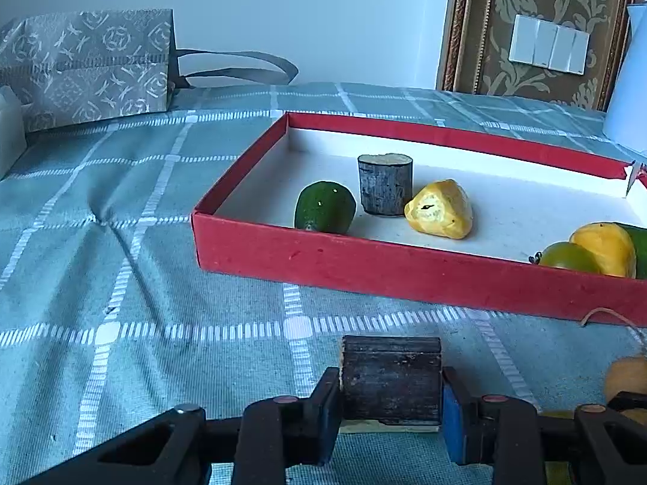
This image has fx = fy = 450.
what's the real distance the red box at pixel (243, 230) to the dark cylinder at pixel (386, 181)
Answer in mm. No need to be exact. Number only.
104
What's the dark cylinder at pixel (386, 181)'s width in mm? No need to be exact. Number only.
32
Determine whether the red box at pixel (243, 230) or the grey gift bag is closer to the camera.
red box
